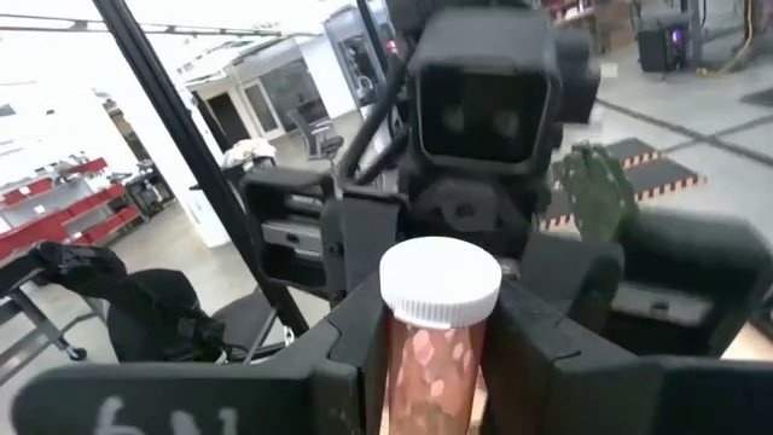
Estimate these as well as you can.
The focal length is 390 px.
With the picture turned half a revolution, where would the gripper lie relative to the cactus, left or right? Right.
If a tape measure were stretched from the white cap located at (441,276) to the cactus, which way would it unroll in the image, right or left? Right.
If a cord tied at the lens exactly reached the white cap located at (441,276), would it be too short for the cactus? Yes.
